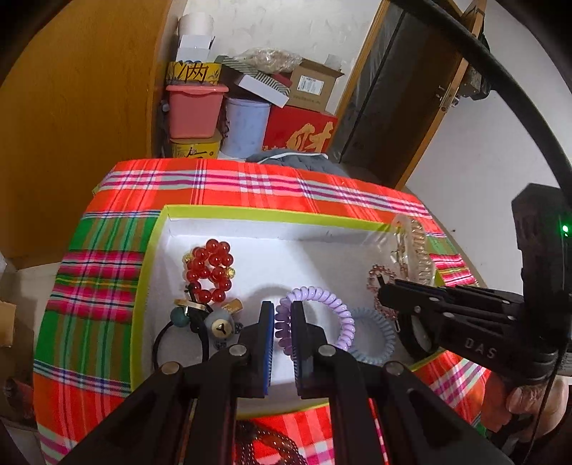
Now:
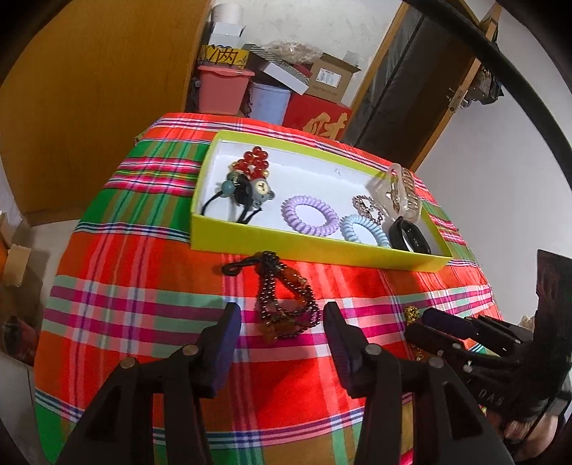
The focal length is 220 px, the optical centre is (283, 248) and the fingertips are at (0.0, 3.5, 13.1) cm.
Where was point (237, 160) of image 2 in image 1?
[191, 253]
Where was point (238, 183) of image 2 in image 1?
[190, 317]
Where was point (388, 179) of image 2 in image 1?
[393, 232]
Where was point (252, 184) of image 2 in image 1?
[208, 324]
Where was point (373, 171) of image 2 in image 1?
[374, 225]
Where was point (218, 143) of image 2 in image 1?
[166, 224]
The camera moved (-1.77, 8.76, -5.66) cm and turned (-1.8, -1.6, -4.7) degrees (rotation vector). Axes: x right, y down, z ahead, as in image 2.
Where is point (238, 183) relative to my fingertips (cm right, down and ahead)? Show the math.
In image 1: (190, 317)
Lens distortion: significant, but it mostly cancels in the depth
Without the rotation = (190, 317) rotated by (1.8, 1.6, 4.7) degrees = (193, 301)
Disparity in y = 301 - 183 = 118 px
Pixels from centre = 301 - 248 = 53 px
Depth = (focal length · move down - pixels from centre · move ahead) / disparity = (220 · 8.76 - 53 · (-5.66)) / 118 = (1927.2 - (-299.98)) / 118 = 2227.18 / 118 = 18.9 cm
Right of the camera ≈ -4.0 cm
Down from the camera ≈ -5.8 cm
Offset = (right, down, depth) - fingertips = (-4.0, -5.8, 18.9) - (0.0, 3.5, 13.1) = (-4.0, -9.3, 5.8) cm
Is that point where the fingertips would close? no
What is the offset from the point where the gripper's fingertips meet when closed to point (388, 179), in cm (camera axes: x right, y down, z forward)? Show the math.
In image 1: (393, 232)
Lens distortion: too large to triangulate
Estimated depth ≈ 27.8 cm
Right of the camera ≈ 15.0 cm
Down from the camera ≈ -9.9 cm
Offset = (right, down, depth) - fingertips = (15.0, -9.9, 27.8) - (0.0, 3.5, 13.1) = (15.0, -13.4, 14.7) cm
Is that point where the fingertips would close? no
